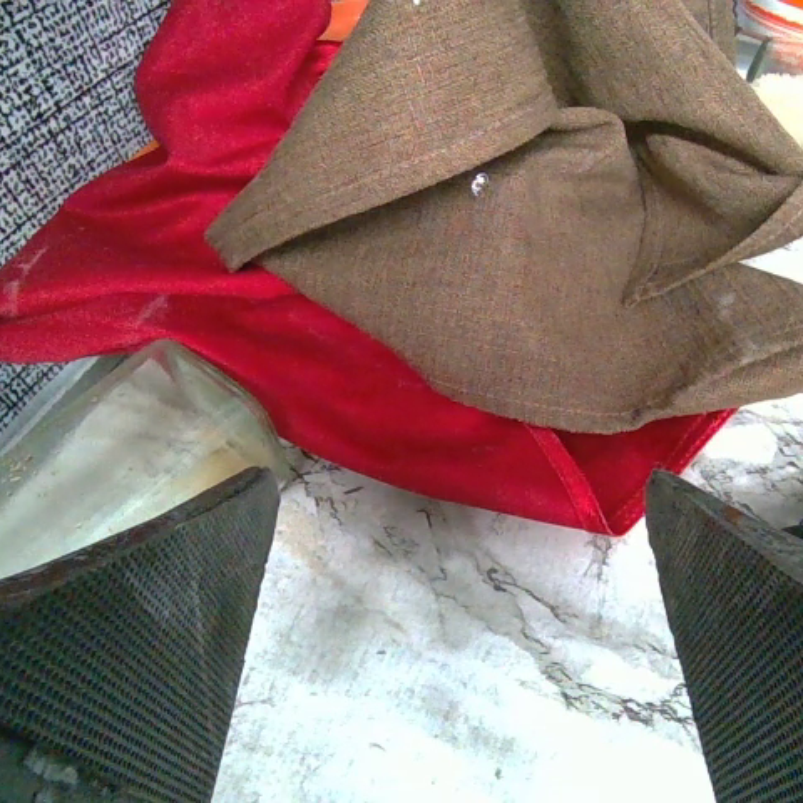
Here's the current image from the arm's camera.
Would turning the camera right reduce the error in centring the brown cloth @ (526,188)? -> Yes.
For someone facing the lens head-on, which arm, left or right, would have to reach across their body to touch the brown cloth @ (526,188)? -> Right.
